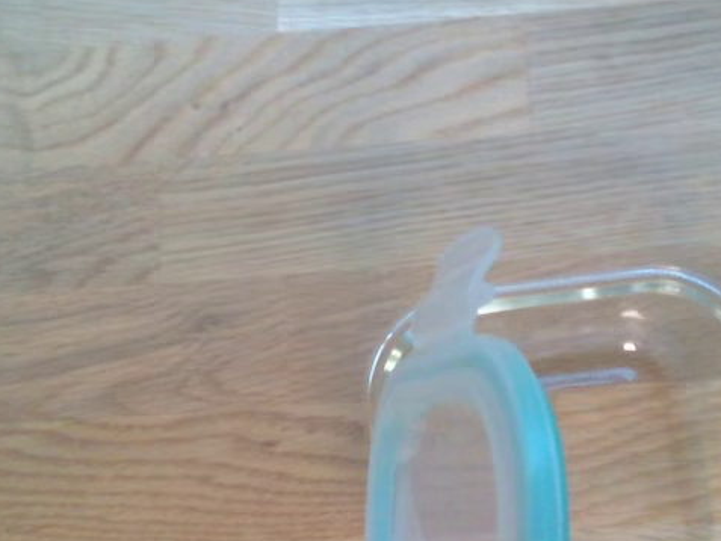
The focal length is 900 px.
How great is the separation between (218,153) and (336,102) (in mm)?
52

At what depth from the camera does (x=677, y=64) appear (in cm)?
36.6

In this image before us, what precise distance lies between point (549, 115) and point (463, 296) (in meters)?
0.082

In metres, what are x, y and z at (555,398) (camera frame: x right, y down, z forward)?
(0.073, 0.048, 0.338)

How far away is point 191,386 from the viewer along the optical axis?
13.60 inches

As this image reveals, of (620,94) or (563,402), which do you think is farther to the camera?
(620,94)

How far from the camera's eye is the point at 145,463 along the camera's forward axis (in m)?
0.340

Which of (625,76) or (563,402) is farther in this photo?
(625,76)

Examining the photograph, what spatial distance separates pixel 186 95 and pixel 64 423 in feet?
0.455

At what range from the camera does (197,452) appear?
34.0cm

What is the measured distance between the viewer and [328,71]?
372 millimetres

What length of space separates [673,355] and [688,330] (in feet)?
0.038

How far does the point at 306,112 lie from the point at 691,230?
158 millimetres

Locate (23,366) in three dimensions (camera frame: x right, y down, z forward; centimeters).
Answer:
(-13.0, 3.7, 35.0)

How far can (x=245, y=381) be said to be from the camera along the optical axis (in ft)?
1.132

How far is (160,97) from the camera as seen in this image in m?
0.373

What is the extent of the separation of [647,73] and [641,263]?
78mm

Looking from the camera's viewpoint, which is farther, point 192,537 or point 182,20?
point 182,20

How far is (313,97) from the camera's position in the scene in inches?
14.56

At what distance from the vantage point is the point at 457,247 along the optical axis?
1.158 feet

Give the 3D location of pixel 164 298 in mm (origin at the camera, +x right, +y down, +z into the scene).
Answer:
(-77, 11, 354)
